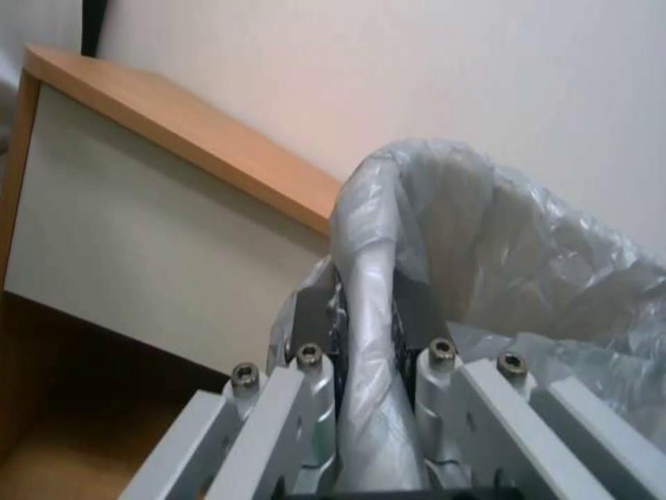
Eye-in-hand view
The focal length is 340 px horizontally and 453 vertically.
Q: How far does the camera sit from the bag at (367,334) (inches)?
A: roughly 4.5 inches
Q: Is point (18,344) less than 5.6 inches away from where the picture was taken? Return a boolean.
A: false
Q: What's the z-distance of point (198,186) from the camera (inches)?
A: roughly 12.1 inches
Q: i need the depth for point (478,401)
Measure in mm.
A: roughly 82 millimetres
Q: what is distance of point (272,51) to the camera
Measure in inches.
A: roughly 23.0 inches
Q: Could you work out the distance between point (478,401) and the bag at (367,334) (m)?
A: roughly 0.041 metres
